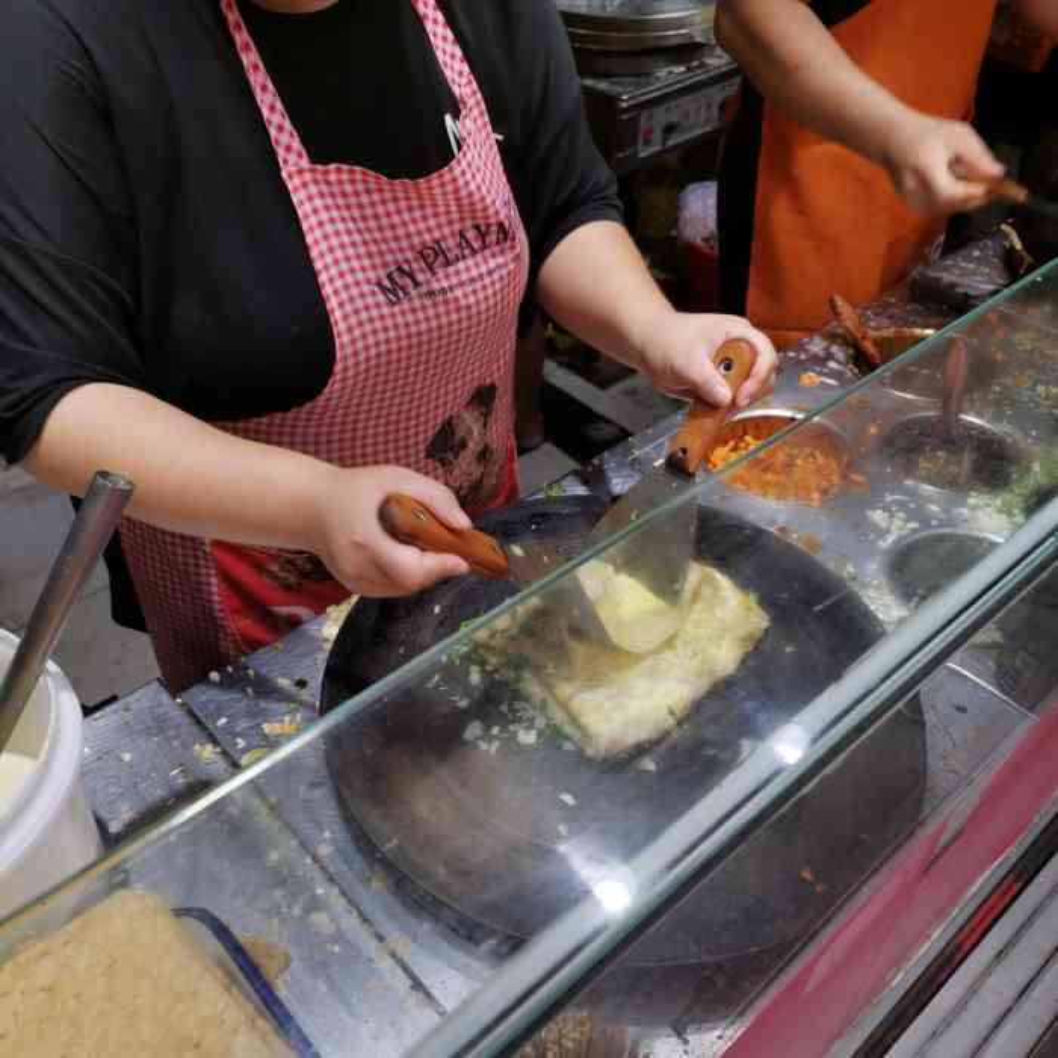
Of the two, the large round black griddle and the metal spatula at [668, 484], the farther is the metal spatula.
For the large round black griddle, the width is 40.3 centimetres.
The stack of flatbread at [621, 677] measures 12.5 centimetres across.
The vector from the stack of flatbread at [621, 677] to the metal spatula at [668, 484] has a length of 15.9 centimetres.
